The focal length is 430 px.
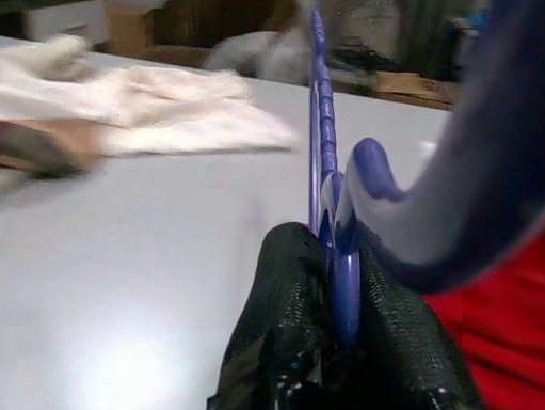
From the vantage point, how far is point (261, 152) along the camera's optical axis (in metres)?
0.515

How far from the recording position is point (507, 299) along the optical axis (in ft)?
0.929

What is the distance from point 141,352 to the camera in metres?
0.271

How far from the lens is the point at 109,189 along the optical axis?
414mm

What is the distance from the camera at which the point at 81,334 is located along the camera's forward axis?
0.912 ft

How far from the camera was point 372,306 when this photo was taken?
65 mm

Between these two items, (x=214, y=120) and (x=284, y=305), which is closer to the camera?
(x=284, y=305)

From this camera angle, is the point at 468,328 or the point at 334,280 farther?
the point at 468,328

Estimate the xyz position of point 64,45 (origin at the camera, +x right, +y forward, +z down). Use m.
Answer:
(-0.268, 0.567, -0.206)

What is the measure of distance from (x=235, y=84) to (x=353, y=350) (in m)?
0.642

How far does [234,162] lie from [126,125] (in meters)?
0.135

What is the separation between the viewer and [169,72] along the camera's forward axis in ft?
2.069

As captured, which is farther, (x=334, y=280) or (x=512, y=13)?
(x=334, y=280)

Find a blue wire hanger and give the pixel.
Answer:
(318, 121)

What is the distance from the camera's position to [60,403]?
0.242 metres

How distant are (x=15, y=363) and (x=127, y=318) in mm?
65

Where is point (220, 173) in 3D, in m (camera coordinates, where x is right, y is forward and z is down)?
(-0.055, 0.464, -0.033)

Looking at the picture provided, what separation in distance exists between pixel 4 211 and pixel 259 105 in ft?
1.237
